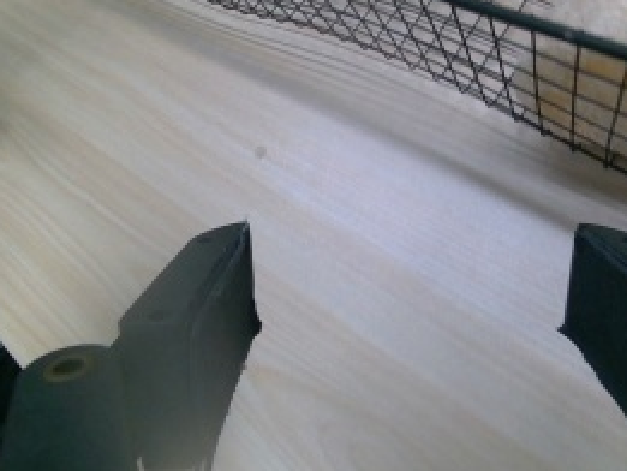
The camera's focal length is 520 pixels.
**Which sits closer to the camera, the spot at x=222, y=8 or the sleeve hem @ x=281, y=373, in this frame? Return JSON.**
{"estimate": null}

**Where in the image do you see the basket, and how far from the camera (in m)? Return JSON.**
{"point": [527, 20], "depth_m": 0.122}

